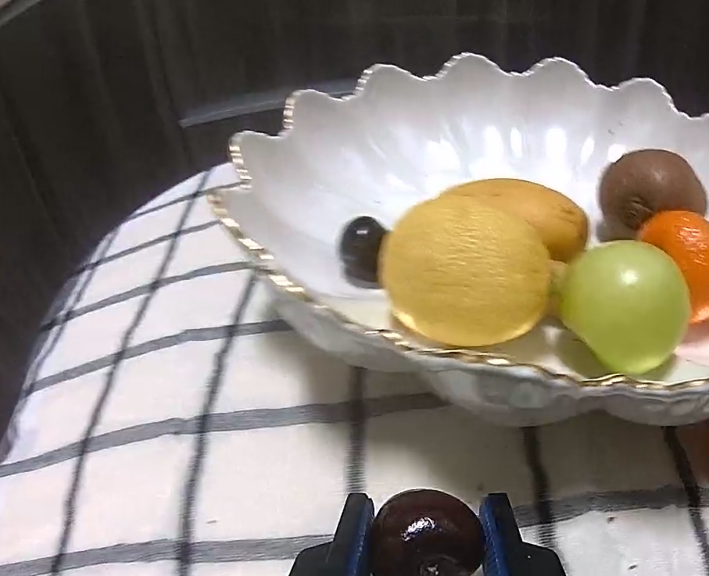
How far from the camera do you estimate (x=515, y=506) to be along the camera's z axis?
0.442ft

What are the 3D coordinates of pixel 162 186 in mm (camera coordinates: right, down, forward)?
(-376, -210, 875)

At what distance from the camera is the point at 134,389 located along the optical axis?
0.199 m

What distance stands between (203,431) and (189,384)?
0.028 m

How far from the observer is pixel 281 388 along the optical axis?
0.614 ft

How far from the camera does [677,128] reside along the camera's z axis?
0.798 ft

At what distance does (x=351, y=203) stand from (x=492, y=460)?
6.30 inches

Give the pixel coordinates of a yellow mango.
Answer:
(532, 209)

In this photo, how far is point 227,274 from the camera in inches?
10.04

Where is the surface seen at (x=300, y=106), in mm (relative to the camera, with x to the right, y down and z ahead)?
(-33, -105, 262)

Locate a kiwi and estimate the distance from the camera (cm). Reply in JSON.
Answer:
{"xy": [650, 187], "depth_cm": 18.9}

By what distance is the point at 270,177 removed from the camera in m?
0.225

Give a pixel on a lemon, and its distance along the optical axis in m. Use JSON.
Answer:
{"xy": [467, 273], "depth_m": 0.150}

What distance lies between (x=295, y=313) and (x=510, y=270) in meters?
0.069

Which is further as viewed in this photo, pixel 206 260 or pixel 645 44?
pixel 645 44

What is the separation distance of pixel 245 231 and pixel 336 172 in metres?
0.110

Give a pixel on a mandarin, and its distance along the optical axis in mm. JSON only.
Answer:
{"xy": [692, 262], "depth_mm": 151}

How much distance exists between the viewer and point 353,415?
6.78 inches

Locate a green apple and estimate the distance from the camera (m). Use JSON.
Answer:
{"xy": [628, 307], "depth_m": 0.136}

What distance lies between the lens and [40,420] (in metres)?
0.194

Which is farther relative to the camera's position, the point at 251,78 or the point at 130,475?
the point at 251,78

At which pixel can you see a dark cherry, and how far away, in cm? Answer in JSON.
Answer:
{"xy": [428, 552], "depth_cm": 9.2}

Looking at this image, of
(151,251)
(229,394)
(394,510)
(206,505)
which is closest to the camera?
(394,510)
